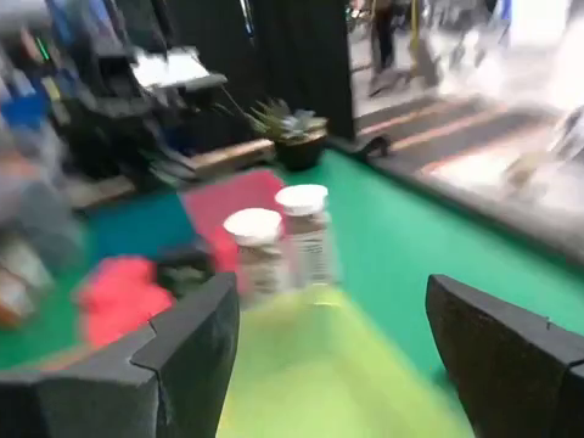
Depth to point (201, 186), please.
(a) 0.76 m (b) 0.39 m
a
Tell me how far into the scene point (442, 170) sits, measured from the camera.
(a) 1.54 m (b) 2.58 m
b
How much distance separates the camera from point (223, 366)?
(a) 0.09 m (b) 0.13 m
a
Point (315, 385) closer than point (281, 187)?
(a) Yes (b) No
a
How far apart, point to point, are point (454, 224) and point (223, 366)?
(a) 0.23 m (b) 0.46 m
b
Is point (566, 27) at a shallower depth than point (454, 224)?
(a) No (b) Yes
a
